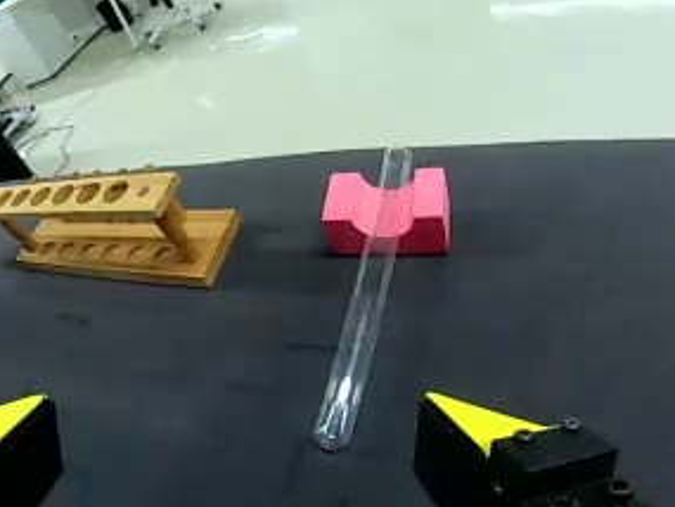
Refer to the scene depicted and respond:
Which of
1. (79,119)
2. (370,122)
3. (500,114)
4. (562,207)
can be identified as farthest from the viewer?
(79,119)

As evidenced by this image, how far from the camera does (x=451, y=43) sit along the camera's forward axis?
2017mm

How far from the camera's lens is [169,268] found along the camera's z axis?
0.365 m

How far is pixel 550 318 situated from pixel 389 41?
2134 millimetres

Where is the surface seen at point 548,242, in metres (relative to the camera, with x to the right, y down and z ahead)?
(0.140, -0.005, 0.310)

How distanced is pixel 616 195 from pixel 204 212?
320mm

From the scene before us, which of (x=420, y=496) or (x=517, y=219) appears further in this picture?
(x=517, y=219)

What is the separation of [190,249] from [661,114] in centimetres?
175.6

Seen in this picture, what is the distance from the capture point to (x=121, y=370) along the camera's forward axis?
323 millimetres

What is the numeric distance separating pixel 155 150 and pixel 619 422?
210.8 cm

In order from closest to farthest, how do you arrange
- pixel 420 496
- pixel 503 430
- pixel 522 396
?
pixel 503 430 < pixel 420 496 < pixel 522 396

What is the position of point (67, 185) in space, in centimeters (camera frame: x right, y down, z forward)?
(-21.0, -5.2, 35.0)

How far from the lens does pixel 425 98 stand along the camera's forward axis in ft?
5.946

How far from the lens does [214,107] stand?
2150 millimetres

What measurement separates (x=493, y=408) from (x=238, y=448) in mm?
144

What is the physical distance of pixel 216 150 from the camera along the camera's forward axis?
192.3 cm

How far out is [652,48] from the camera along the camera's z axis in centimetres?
168.3

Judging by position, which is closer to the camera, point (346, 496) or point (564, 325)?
point (346, 496)

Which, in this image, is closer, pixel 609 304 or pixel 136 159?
pixel 609 304

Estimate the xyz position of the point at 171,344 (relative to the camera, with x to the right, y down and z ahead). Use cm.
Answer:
(-11.3, 6.4, 33.0)

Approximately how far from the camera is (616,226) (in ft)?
0.994

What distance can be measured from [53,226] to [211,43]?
255.4 centimetres

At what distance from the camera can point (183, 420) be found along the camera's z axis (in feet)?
0.946
